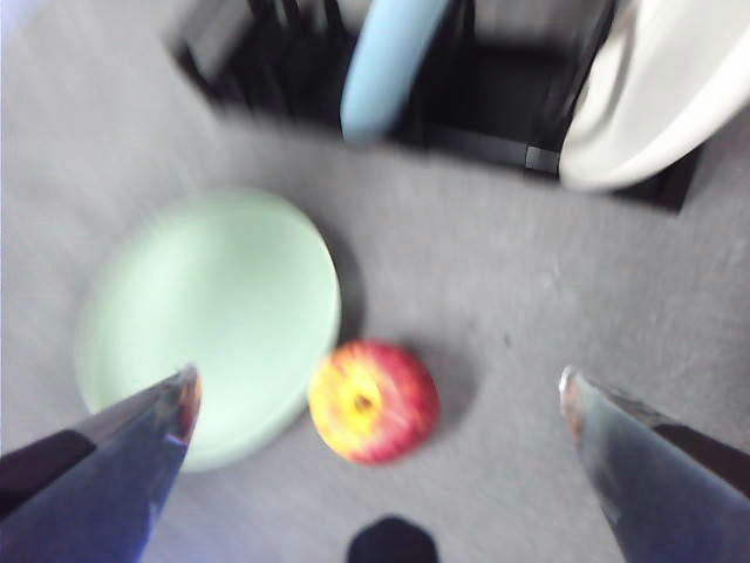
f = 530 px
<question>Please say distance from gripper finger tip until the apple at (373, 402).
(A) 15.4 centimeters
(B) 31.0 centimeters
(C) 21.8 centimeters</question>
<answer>A</answer>
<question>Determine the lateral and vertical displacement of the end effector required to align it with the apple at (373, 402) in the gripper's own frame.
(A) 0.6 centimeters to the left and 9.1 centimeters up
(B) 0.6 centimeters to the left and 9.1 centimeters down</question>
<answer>B</answer>
